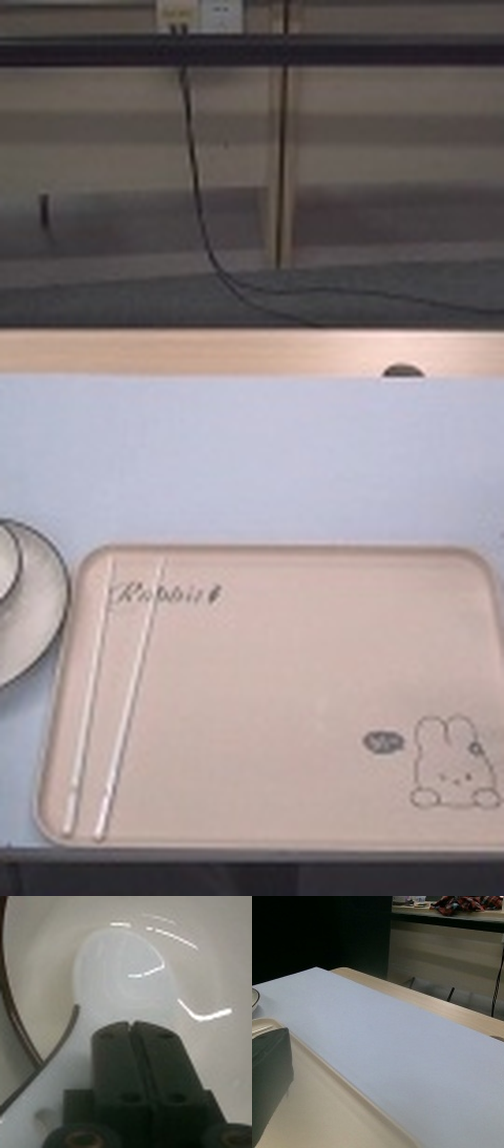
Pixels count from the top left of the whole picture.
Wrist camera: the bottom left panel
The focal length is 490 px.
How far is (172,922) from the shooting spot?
0.183m

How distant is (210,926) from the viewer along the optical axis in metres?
0.182

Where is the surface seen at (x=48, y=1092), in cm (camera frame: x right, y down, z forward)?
(-1.6, 1.5, 9.9)

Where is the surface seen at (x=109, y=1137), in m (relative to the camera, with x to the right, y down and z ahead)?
(-0.003, 0.017, 0.073)

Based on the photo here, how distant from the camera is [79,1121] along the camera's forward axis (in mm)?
83

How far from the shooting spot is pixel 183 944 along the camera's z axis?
0.186 m

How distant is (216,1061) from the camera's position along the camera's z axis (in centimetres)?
18.3

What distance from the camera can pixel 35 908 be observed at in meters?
0.148

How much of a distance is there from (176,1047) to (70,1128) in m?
0.033

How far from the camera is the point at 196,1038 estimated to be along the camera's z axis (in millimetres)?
188

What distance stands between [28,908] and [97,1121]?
0.279 ft

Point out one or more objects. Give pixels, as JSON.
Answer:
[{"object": "white spoon", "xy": [57, 1090]}]

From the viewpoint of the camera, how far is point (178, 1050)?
0.099 metres
